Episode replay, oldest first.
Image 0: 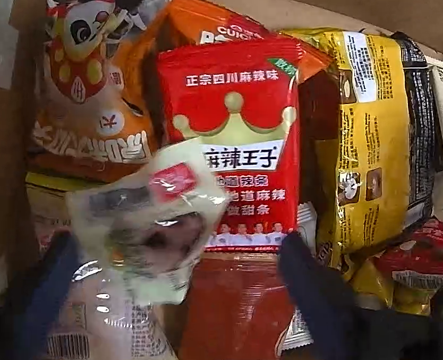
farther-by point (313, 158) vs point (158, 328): 3.1 centimeters
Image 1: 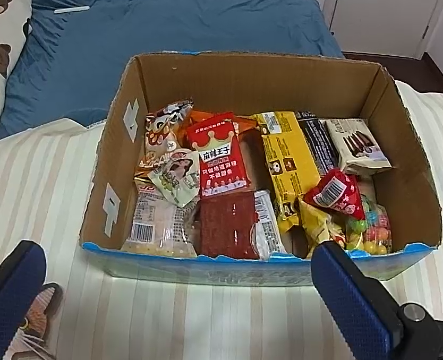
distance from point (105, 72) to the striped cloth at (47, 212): 80.2 centimeters
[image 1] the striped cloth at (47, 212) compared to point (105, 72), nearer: the striped cloth at (47, 212)
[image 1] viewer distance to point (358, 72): 39.0 centimeters
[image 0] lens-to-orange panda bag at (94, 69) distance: 12.2 centimeters
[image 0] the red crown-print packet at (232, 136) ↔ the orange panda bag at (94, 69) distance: 6.4 centimeters
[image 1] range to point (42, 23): 114.9 centimeters
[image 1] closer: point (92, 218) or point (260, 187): point (92, 218)
